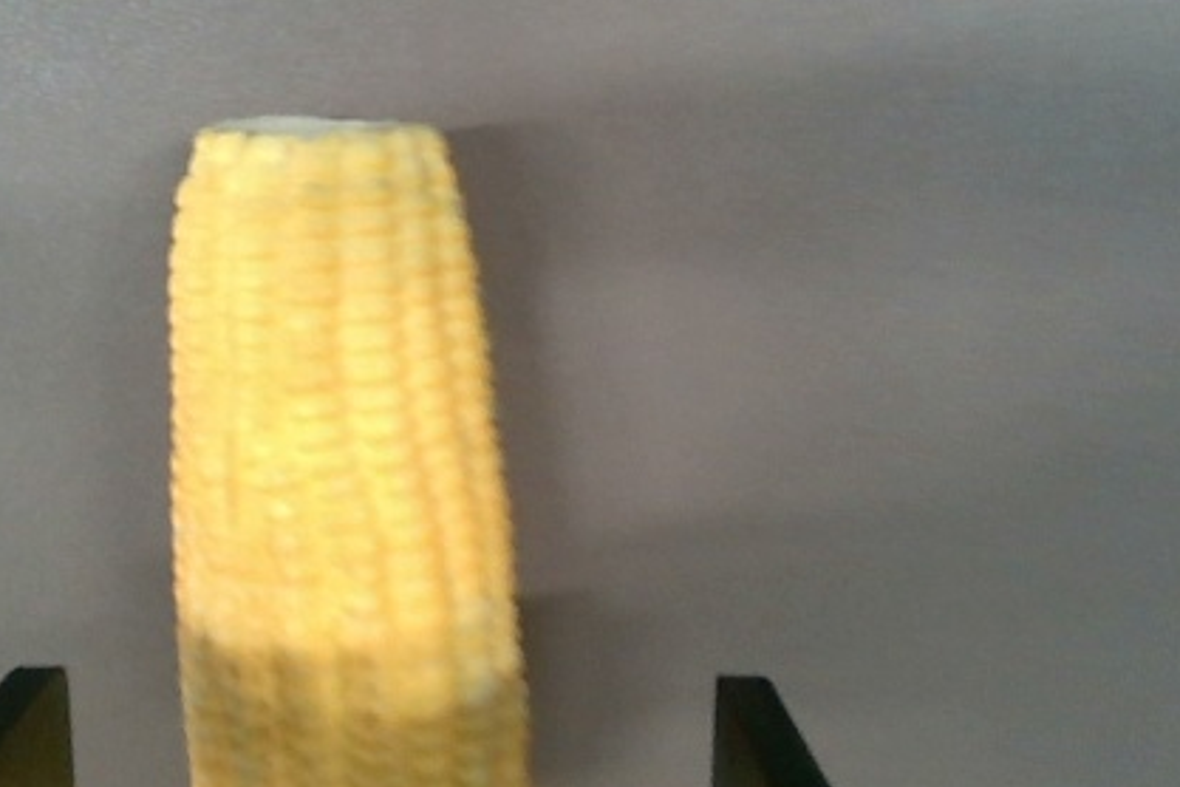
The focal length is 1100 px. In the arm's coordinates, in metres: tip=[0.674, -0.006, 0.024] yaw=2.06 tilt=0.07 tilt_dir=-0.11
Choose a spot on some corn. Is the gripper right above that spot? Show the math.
Corn: at (349, 666)
Going straight down, the gripper lands at: (401, 700)
Gap right in the picture: about -0.004 m
Gap up in the picture: about 0.020 m
Picture right, in the arm's axes = (cos(yaw), sin(yaw)) = (cos(2.06), sin(2.06)) = (-0.470, 0.883)
Picture up, in the arm's axes = (-sin(yaw), cos(yaw)) = (-0.883, -0.470)
Move = gap right * picture right + gap up * picture up = -0.004 * (-0.470, 0.883) + 0.020 * (-0.883, -0.470) = (-0.016, -0.013) m
Goal = tip + move = (0.674, -0.006) + (-0.016, -0.013) = (0.658, -0.019) m
Distance to move = sqrt((-0.016)^2 + (-0.013)^2) = 0.021 m
Lined up (within 0.02 m)? 0.021 >= 0.02, so no
